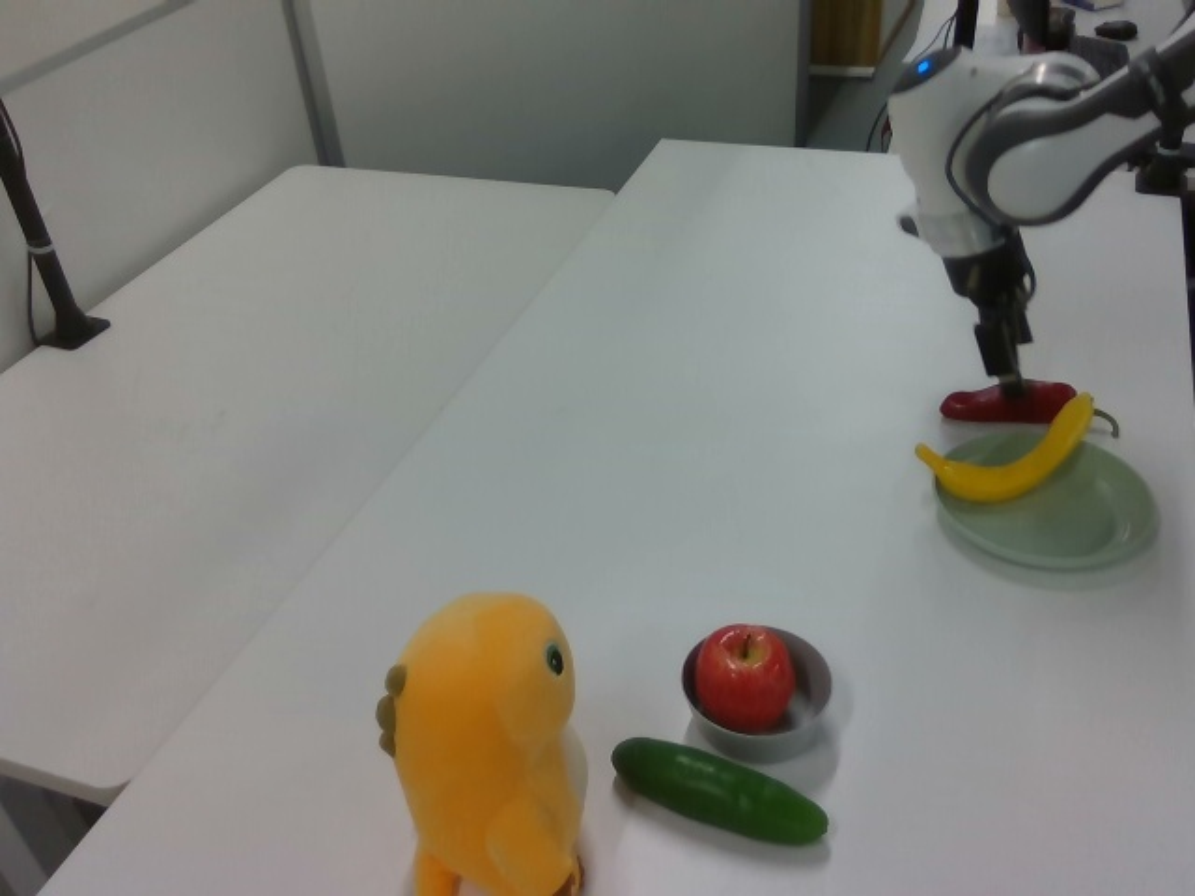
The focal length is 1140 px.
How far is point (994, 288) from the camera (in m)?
1.101
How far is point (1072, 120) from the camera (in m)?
0.892
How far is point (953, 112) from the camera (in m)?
1.003
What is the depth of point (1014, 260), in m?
1.091
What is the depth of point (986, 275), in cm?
109.5
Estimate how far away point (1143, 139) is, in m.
0.884
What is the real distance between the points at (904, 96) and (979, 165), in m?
0.112
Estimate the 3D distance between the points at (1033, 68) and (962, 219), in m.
0.142
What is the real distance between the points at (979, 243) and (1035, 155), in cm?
16.6
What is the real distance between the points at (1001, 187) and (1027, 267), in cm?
20.2
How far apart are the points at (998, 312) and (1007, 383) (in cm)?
7.6
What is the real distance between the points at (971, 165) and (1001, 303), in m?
0.203
